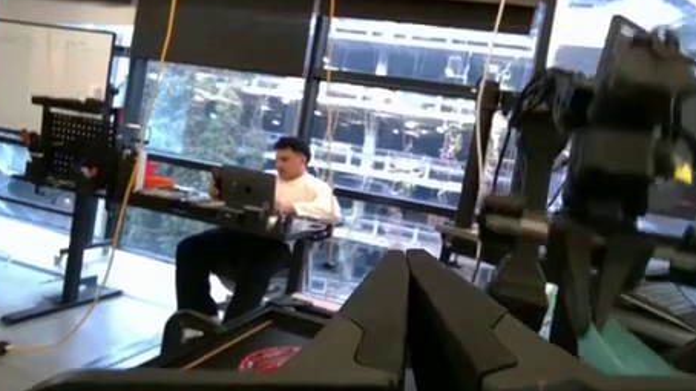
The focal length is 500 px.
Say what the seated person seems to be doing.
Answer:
He appears to be working on a laptop at a desk.
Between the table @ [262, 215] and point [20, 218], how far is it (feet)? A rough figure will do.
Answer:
8
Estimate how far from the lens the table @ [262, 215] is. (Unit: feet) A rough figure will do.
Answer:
7
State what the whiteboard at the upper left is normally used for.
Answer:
Writing and drawing with markers
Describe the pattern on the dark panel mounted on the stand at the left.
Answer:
It is covered in a regular grid of small dots or holes.
